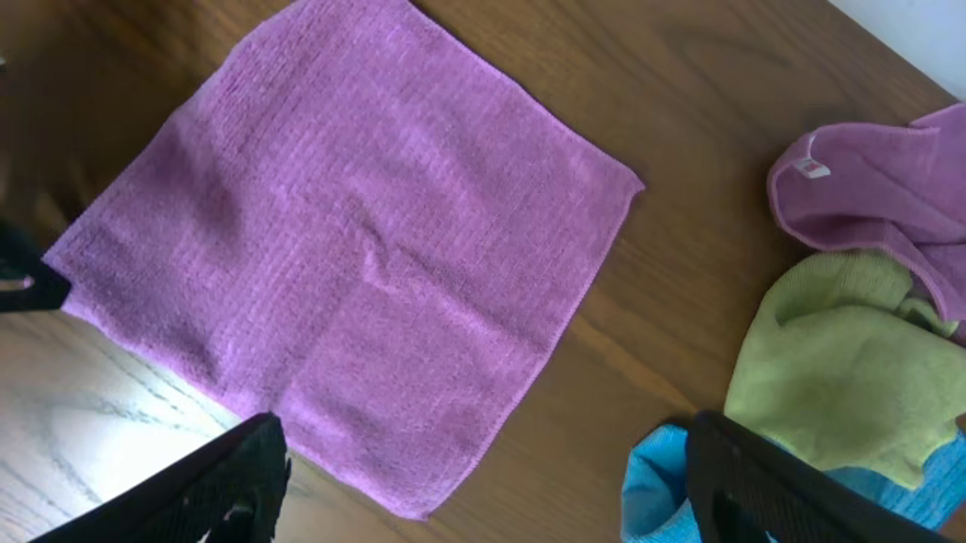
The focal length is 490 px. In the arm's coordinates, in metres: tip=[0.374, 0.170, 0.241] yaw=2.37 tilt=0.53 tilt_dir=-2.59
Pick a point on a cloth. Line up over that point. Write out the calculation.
Cloth: at (337, 251)
Going straight down, the gripper lands at: (429, 348)
Gap right in the image ≈ -0.064 m
Gap up in the image ≈ 0.066 m
Image right, in the arm's axes = (cos(yaw), sin(yaw)) = (cos(2.37), sin(2.37)) = (-0.717, 0.697)
Image up, in the arm's axes = (-sin(yaw), cos(yaw)) = (-0.697, -0.717)
Move = gap right × image right + gap up × image up = -0.064 × (-0.717, 0.697) + 0.066 × (-0.697, -0.717) = (0.000, -0.092) m
Target = tip + move = (0.374, 0.170) + (0.000, -0.092) = (0.374, 0.078) m
Length of the move = √(0.000² + (-0.092)²) = 0.092 m
Already lined up (within 0.02 m)? 0.092 ≥ 0.02, so no
